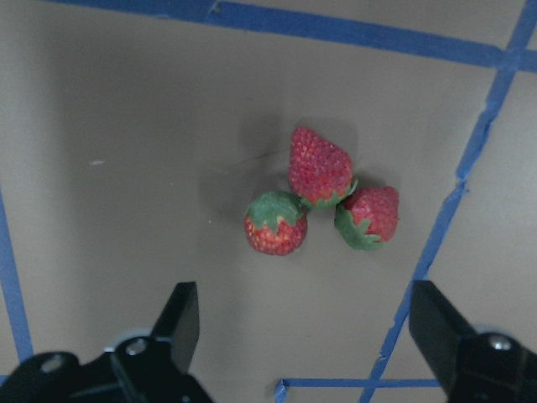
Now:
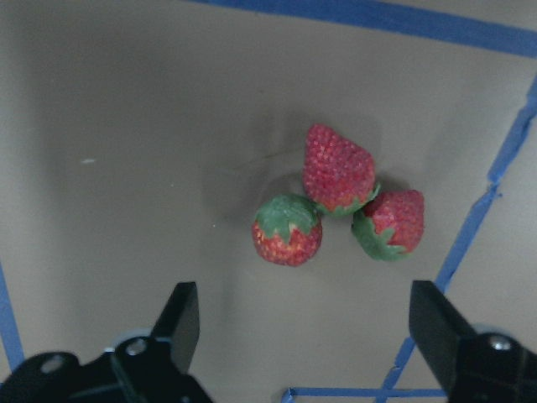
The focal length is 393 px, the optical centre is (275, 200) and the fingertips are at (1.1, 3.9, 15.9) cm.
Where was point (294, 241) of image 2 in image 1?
[281, 232]
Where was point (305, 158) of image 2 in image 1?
[290, 157]
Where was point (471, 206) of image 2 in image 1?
[443, 202]
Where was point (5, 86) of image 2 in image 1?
[26, 95]
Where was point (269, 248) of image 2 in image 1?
[259, 239]
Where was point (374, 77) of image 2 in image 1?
[350, 86]
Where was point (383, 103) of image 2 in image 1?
[359, 109]
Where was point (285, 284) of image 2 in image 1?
[275, 276]
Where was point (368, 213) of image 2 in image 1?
[347, 207]
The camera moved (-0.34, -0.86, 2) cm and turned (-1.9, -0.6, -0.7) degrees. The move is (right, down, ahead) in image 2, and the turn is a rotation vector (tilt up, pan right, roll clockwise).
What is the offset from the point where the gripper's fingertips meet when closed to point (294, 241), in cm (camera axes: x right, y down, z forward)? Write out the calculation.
Match in image 1: (281, 232)
Lens distortion: small
With the camera's turn undone = (281, 232) rotated by (1.9, 0.6, 0.7) degrees = (285, 219)
Shift in y = 219 - 241 = -22 px
Pixels from centre = 219 - 200 = 19 px
Depth = (focal length * move down - pixels from centre * move ahead) / shift = (393 * (-0.86) - 19 * 2) / (-22) = (-337.98 - 38) / (-22) = -375.98 / (-22) = 17.1 cm
Right of the camera = (x - centre x) * depth / focal length = (294 - 275) * 17.1 / 393 = 0.8 cm
Down from the camera = (y - centre y) * depth / focal length = (241 - 200) * 17.1 / 393 = 1.8 cm
From the fingertips = (right, down, depth) - fingertips = (0.8, 1.8, 17.1) - (1.1, 3.9, 15.9) = (-0.3, -2.1, 1.2) cm
Between the fingers? no
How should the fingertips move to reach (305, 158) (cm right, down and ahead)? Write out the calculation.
Match in image 1: (290, 157)
Lens distortion: small
With the camera's turn undone = (290, 157) rotated by (1.9, 0.6, 0.7) degrees = (295, 144)
Shift in y = 144 - 158 = -14 px
Pixels from centre = 144 - 200 = -56 px
Depth = (focal length * move down - pixels from centre * move ahead) / shift = (393 * (-0.86) - (-56) * 2) / (-14) = (-337.98 - (-112)) / (-14) = -225.98 / (-14) = 16.1 cm
Right of the camera = (x - centre x) * depth / focal length = (305 - 275) * 16.1 / 393 = 1.2 cm
Down from the camera = (y - centre y) * depth / focal length = (158 - 200) * 16.1 / 393 = -1.7 cm
From the fingertips = (right, down, depth) - fingertips = (1.2, -1.7, 16.1) - (1.1, 3.9, 15.9) = (0.1, -5.6, 0.2) cm
Between the fingers? no
